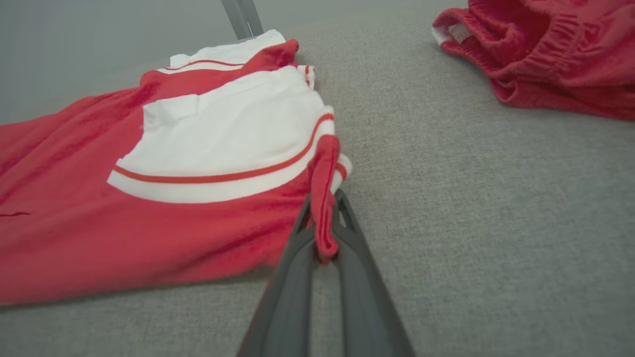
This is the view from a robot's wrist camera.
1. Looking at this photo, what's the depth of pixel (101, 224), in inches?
Approx. 5.8in.
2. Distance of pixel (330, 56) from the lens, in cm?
Approx. 24.1cm.
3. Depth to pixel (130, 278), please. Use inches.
Approx. 5.0in.
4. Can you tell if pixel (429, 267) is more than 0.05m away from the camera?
Yep.
